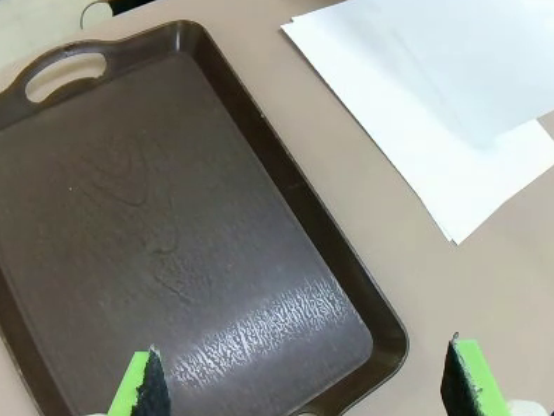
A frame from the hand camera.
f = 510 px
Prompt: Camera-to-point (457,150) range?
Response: 52.0 centimetres

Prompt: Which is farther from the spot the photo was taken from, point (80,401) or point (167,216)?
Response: point (167,216)

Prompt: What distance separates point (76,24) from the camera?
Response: 151.0 centimetres

